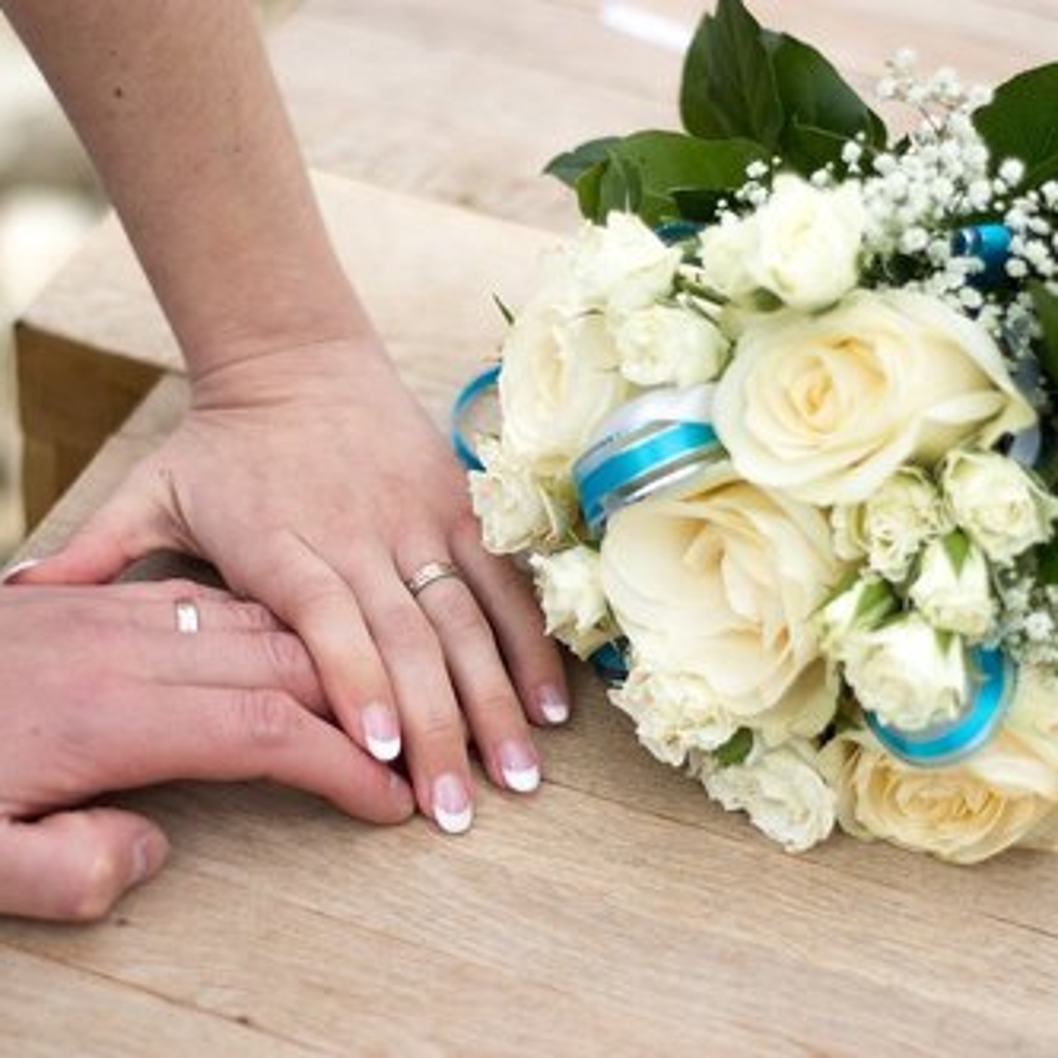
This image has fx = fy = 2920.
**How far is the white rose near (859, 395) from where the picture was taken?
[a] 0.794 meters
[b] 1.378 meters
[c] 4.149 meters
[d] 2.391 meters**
a

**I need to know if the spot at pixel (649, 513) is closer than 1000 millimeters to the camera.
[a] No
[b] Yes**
b

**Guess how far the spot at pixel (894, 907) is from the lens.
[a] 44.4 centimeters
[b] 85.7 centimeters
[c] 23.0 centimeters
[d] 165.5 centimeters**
b

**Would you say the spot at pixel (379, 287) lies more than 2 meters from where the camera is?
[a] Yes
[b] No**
b

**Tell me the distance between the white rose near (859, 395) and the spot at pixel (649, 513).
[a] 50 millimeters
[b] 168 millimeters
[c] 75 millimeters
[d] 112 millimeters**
c

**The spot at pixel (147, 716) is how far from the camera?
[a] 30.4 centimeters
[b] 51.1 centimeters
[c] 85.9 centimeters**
c

